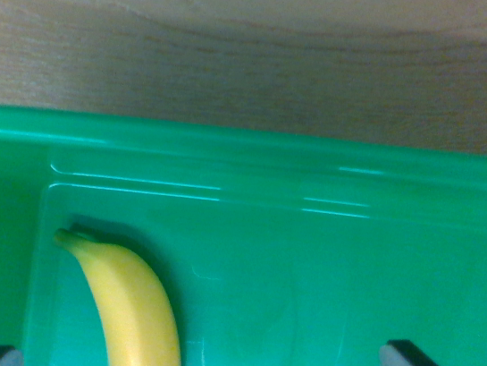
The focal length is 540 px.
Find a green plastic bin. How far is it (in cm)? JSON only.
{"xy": [272, 157], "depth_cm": 19.0}
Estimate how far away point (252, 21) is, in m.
0.322
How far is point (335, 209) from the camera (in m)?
0.316
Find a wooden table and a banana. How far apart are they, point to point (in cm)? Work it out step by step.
Wooden table: at (201, 28), depth ≈ 32.3 cm
Banana: at (134, 304), depth ≈ 28.8 cm
Difference in the image plane ≈ 15.8 cm
Depth difference = 32.3 - 28.8 = 3.5 cm
Straight-line distance = sqrt(difference in the image plane^2 + depth difference^2) = sqrt(15.8^2 + 3.5^2) = 16.2 cm
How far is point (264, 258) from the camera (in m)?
0.319
